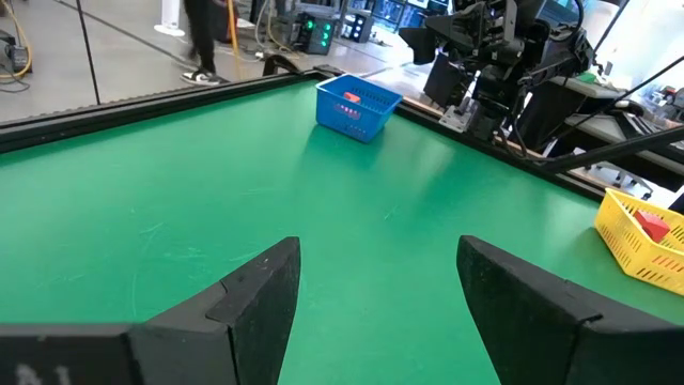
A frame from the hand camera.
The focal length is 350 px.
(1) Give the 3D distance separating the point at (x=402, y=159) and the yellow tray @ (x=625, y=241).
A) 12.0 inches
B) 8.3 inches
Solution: A
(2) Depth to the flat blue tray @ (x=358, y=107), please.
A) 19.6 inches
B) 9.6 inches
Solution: A
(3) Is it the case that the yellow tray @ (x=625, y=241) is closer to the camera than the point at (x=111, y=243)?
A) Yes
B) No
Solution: B
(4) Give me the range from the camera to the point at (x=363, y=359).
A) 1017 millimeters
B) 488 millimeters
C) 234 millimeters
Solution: C
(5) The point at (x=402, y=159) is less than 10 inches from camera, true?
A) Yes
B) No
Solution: B
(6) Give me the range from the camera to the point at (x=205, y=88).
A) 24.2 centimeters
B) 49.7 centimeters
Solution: B
